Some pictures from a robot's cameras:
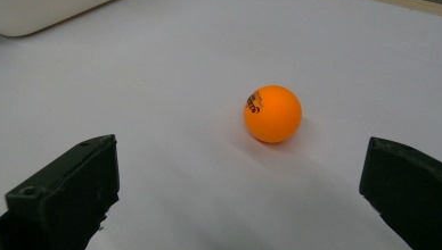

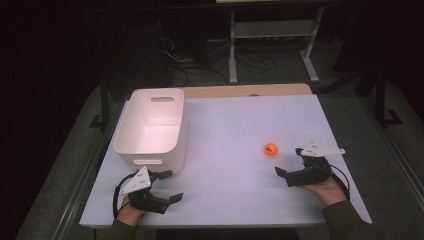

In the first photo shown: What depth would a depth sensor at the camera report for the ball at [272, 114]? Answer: About 6.2 inches
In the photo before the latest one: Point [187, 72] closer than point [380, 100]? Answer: No
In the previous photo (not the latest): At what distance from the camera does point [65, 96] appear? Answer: About 8.7 inches
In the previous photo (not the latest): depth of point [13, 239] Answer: About 1.9 inches
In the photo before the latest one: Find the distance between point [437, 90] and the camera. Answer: About 8.2 inches
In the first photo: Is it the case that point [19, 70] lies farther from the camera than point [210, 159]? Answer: Yes
